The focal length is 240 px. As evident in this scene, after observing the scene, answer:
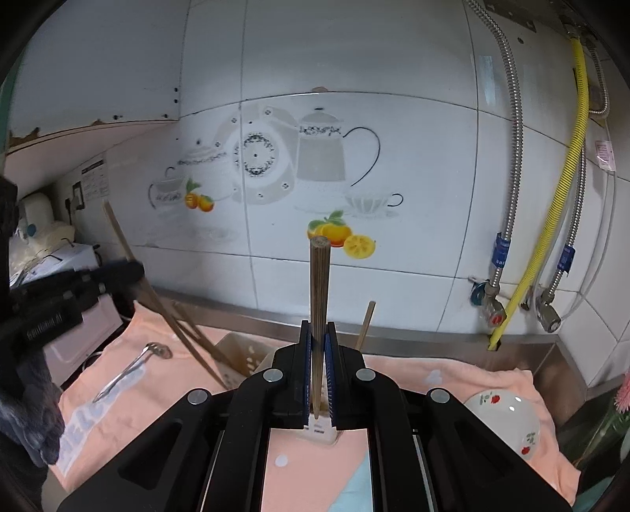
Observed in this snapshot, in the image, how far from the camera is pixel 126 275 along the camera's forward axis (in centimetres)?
13.6

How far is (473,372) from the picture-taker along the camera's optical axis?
34.6 cm

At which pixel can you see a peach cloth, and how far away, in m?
(452, 373), 0.363 m

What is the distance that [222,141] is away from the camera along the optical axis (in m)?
0.32

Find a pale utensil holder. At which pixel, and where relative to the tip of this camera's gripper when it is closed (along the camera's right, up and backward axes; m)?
(241, 350), offset (-0.117, -0.094, -0.227)

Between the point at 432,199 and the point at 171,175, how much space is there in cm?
42.9

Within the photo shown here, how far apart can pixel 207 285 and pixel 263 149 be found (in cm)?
28.8

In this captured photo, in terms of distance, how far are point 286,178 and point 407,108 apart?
0.19 metres

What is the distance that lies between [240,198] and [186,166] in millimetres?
122

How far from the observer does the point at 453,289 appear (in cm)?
33.8

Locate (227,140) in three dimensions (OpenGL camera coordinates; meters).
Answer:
(-0.131, 0.193, -0.312)

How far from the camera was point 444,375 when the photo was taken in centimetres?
37.3

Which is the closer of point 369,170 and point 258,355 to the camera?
point 369,170

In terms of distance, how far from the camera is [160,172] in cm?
36.1

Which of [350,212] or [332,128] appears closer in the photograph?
[332,128]

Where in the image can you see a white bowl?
(508, 417)

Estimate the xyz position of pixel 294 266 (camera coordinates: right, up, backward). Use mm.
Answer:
(-31, 2, -387)

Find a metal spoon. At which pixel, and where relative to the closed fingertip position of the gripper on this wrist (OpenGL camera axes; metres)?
[159, 351], offset (-0.345, -0.149, -0.305)

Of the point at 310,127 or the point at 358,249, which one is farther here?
the point at 358,249

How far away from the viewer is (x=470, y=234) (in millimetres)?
294

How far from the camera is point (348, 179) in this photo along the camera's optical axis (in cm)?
30.6

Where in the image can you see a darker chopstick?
(320, 290)
